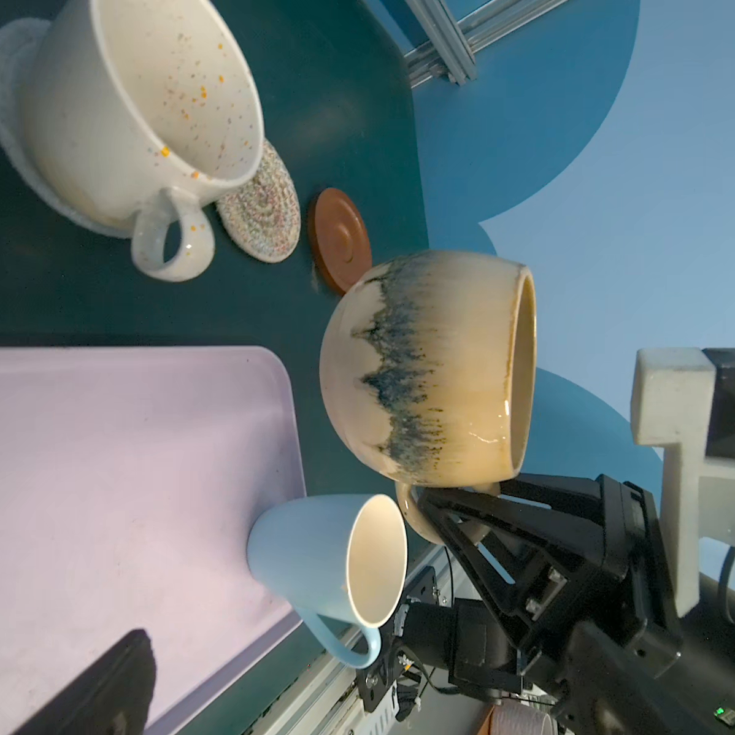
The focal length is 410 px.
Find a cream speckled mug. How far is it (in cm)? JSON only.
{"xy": [428, 351], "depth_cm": 14.6}
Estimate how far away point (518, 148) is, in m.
0.628
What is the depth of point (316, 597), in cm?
27.6
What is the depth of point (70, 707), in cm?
7.0
